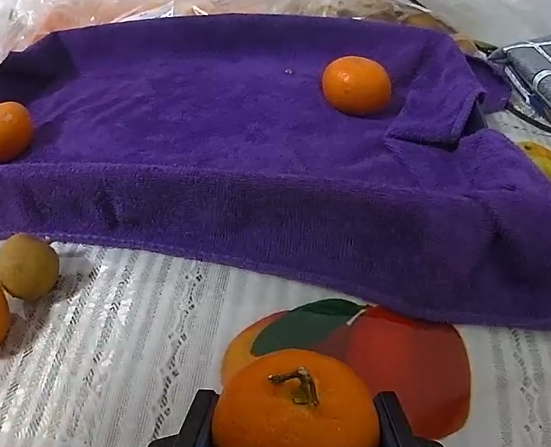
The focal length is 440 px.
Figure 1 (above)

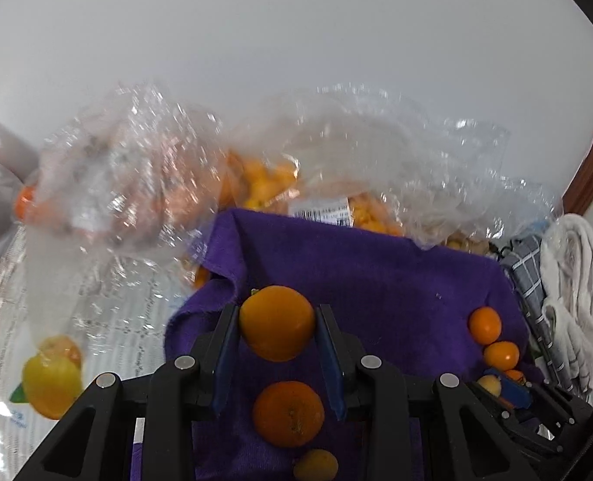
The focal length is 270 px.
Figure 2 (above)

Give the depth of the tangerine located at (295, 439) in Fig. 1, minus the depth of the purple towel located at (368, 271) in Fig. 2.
-15.3 cm
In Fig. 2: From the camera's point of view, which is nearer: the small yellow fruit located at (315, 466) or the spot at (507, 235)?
The small yellow fruit located at (315, 466)
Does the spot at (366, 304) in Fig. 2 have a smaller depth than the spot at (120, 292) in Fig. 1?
No
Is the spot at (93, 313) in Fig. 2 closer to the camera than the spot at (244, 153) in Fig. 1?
Yes
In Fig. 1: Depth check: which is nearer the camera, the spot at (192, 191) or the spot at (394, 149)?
The spot at (192, 191)
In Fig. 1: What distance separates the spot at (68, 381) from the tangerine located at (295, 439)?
9.3 cm
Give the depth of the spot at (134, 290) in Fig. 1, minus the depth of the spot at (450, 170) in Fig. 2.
-10.0 cm
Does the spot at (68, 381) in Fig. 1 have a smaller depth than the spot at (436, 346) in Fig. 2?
Yes
